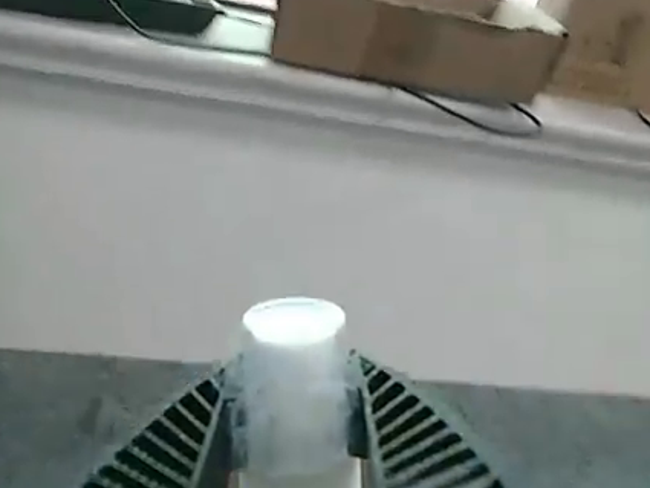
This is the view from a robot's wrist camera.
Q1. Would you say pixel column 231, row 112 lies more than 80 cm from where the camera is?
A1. no

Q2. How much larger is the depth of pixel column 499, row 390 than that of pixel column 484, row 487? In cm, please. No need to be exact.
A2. about 54 cm

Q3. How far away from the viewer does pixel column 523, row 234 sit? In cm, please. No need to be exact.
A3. about 56 cm

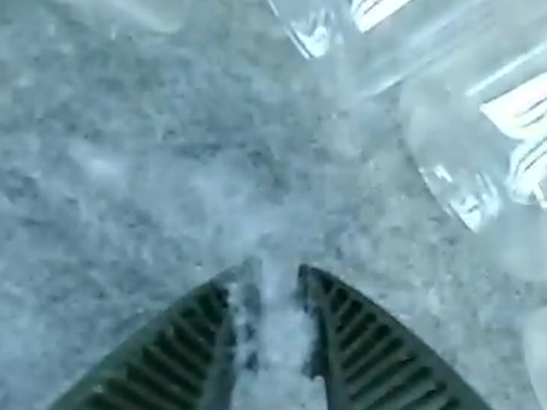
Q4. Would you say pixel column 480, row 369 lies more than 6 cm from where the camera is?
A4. yes

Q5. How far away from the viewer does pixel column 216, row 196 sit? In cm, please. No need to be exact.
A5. about 13 cm

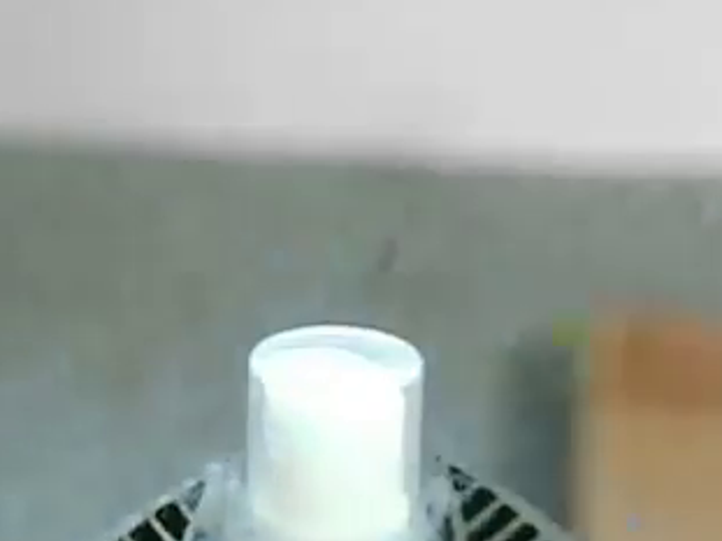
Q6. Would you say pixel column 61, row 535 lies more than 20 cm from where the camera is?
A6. yes

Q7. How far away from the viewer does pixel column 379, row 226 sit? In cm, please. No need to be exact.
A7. about 50 cm

